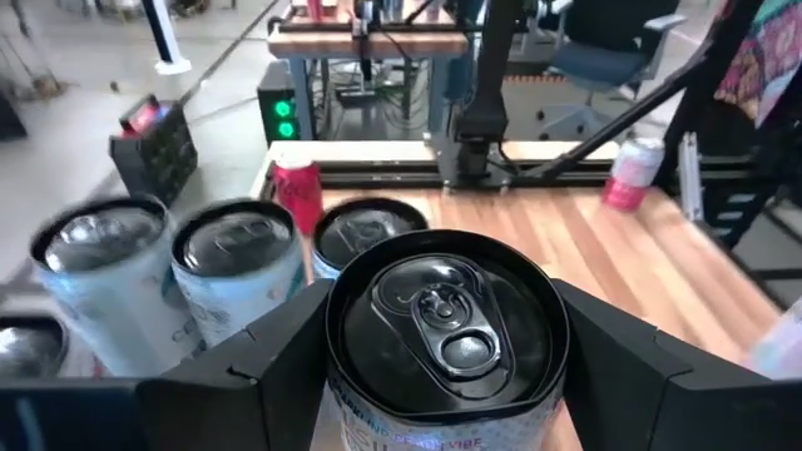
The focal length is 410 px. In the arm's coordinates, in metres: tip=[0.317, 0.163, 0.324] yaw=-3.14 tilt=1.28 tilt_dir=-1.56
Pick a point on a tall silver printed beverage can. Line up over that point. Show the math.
Tall silver printed beverage can: at (102, 246)
Going straight down, the gripper lands at: (441, 300)
Error right in the picture ≈ -0.144 m
Error up in the picture ≈ 0.059 m
Picture right, in the arm's axes = (cos(yaw), sin(yaw)) = (cos(-3.14), sin(-3.14)) = (-1.000, -0.002)
Picture up, in the arm's axes = (-sin(yaw), cos(yaw)) = (0.002, -1.000)
Move = error right × picture right + error up × picture up = -0.144 × (-1.000, -0.002) + 0.059 × (0.002, -1.000) = (0.144, -0.059) m
New position = tip + move = (0.317, 0.163) + (0.144, -0.059) = (0.461, 0.104) m
Length of the move = √(0.144² + (-0.059)²) = 0.156 m
Lined up before the move (within 0.02 m)? 0.156 ≥ 0.02, so no
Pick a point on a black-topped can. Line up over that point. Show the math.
Black-topped can: at (369, 219)
Going straight down, the gripper lands at: (441, 300)
Error right in the picture ≈ -0.029 m
Error up in the picture ≈ 0.082 m
Picture right, in the arm's axes = (cos(yaw), sin(yaw)) = (cos(-3.14), sin(-3.14)) = (-1.000, -0.002)
Picture up, in the arm's axes = (-sin(yaw), cos(yaw)) = (0.002, -1.000)
Move = error right × picture right + error up × picture up = -0.029 × (-1.000, -0.002) + 0.082 × (0.002, -1.000) = (0.029, -0.082) m
New position = tip + move = (0.317, 0.163) + (0.029, -0.082) = (0.346, 0.081) m
Length of the move = √(0.029² + (-0.082)²) = 0.087 m
Lined up before the move (within 0.02 m)? 0.087 ≥ 0.02, so no
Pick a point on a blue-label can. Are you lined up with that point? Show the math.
Blue-label can: at (238, 248)
Going straight down, the gripper lands at: (441, 300)
Error right in the picture ≈ -0.084 m
Error up in the picture ≈ 0.060 m
Picture right, in the arm's axes = (cos(yaw), sin(yaw)) = (cos(-3.14), sin(-3.14)) = (-1.000, -0.002)
Picture up, in the arm's axes = (-sin(yaw), cos(yaw)) = (0.002, -1.000)
Move = error right × picture right + error up × picture up = -0.084 × (-1.000, -0.002) + 0.060 × (0.002, -1.000) = (0.084, -0.060) m
New position = tip + move = (0.317, 0.163) + (0.084, -0.060) = (0.401, 0.103) m
Length of the move = √(0.084² + (-0.060)²) = 0.103 m
Lined up (within 0.02 m)? 0.103 ≥ 0.02, so no
